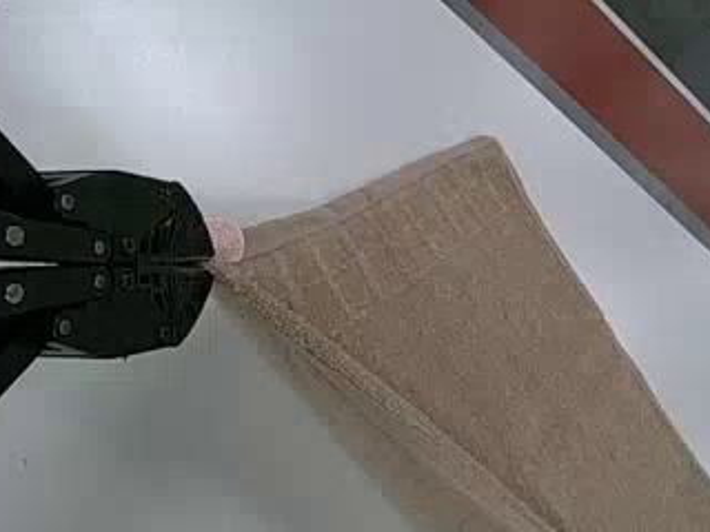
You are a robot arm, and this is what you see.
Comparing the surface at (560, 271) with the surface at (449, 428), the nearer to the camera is the surface at (449, 428).
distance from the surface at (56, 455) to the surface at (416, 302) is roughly 21 centimetres
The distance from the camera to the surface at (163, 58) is 29 centimetres.
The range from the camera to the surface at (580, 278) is 40 centimetres.
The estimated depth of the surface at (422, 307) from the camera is 32 centimetres.
